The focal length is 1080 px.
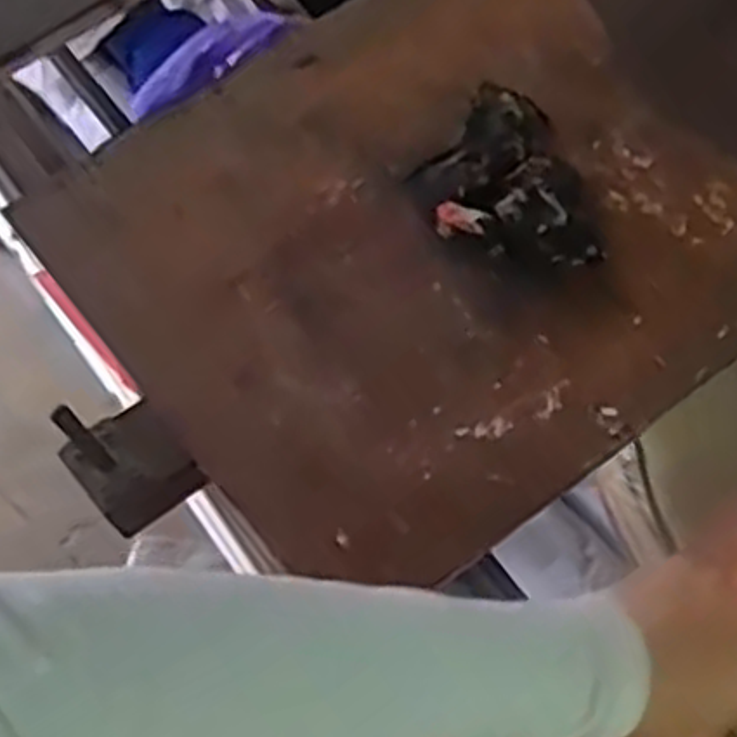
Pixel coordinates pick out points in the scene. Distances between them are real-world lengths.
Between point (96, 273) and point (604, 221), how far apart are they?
0.342 m

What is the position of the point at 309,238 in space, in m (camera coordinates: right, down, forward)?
(-0.037, -0.085, 0.778)

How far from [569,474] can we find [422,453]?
0.095 m

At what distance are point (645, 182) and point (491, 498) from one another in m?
0.262

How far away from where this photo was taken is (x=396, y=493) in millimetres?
685

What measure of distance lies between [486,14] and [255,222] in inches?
9.25

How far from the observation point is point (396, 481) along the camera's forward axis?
2.259 ft

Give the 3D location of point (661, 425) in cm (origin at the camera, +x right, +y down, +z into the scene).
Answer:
(32.8, 6.1, 118.9)

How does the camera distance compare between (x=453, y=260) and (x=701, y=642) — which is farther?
(x=453, y=260)

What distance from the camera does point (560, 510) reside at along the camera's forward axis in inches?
53.40

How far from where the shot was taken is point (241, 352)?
74.2 centimetres

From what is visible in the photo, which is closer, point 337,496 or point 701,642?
point 701,642

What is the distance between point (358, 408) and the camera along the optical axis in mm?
717

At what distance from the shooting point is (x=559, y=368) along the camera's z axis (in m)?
0.711

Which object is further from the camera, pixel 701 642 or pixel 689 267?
pixel 689 267

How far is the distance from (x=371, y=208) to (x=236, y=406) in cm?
17.0

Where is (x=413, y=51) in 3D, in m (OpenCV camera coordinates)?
(0.037, -0.225, 0.837)

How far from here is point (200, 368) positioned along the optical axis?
73.8 cm

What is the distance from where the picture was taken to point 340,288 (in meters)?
0.762

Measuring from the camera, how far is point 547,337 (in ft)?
2.365
